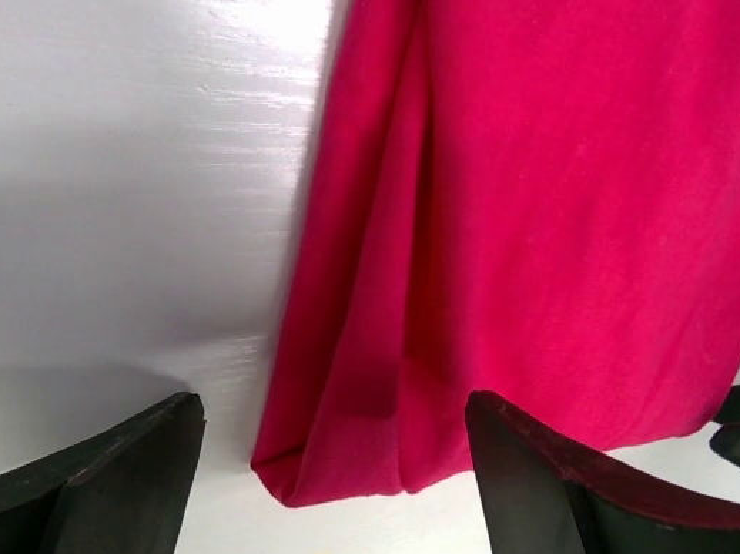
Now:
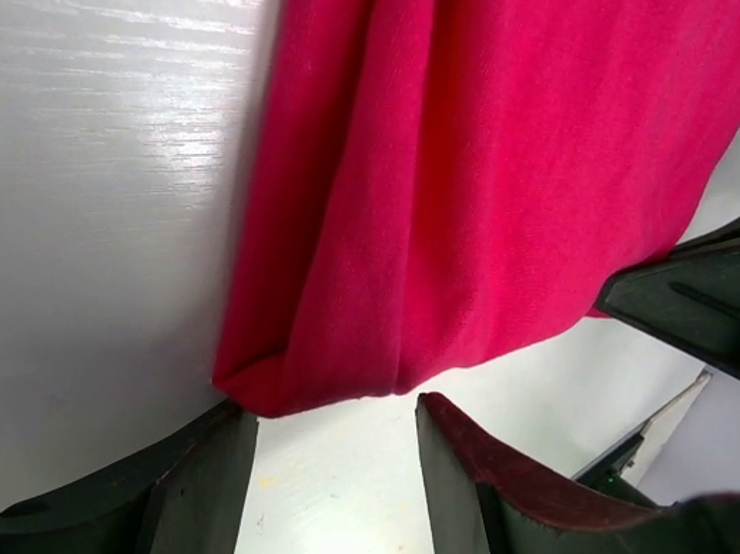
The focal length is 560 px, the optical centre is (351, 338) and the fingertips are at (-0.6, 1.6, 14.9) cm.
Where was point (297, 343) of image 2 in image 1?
[313, 443]
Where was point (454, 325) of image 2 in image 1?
[450, 443]
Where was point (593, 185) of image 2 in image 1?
[597, 327]
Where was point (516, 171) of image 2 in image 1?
[508, 317]
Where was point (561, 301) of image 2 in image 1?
[580, 424]
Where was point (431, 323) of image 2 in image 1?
[429, 440]
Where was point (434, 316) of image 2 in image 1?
[432, 434]
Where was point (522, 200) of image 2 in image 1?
[518, 339]
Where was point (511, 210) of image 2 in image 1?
[507, 347]
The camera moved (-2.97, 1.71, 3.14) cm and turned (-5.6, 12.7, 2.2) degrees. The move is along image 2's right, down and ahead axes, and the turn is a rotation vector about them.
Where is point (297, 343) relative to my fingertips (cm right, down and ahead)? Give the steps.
In image 1: (313, 443)
Lens distortion: small
Corrected for the turn = (313, 443) rotated by (5.6, -12.7, -2.2) degrees = (189, 394)
Disparity in x = 189 − 297 = -108 px
Pixels from centre = 189 − 351 = -162 px
Depth = (focal length × move right − pixels from centre × move ahead) / disparity = (560 × (-2.97) − (-162) × 3.14) / (-108) = (-1663.2 − (-508.68)) / (-108) = -1154.52 / (-108) = 10.7 cm
Right of the camera = (x − centre x) × depth / focal length = (297 − 351) × 10.7 / 560 = -1.0 cm
Down from the camera = (y − centre y) × depth / focal length = (343 − 338) × 10.7 / 560 = 0.1 cm
From the fingertips = (right, down, depth) − fingertips = (-1.0, 0.1, 10.7) − (-0.6, 1.6, 14.9) = (-0.4, -1.5, -4.2) cm
Between the fingers? no
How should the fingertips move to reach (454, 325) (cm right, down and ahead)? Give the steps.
In image 1: (450, 443)
Lens distortion: small
Corrected for the turn = (450, 443) rotated by (5.6, -12.7, -2.2) degrees = (327, 384)
Disparity in x = 327 − 454 = -127 px
Pixels from centre = 327 − 351 = -24 px
Depth = (focal length × move right − pixels from centre × move ahead) / disparity = (560 × (-2.97) − (-24) × 3.14) / (-127) = (-1663.2 − (-75.36)) / (-127) = -1587.84 / (-127) = 12.5 cm
Right of the camera = (x − centre x) × depth / focal length = (454 − 351) × 12.5 / 560 = 2.3 cm
Down from the camera = (y − centre y) × depth / focal length = (325 − 338) × 12.5 / 560 = -0.3 cm
From the fingertips = (right, down, depth) − fingertips = (2.3, -0.3, 12.5) − (-0.6, 1.6, 14.9) = (2.9, -1.9, -2.4) cm
Between the fingers? no
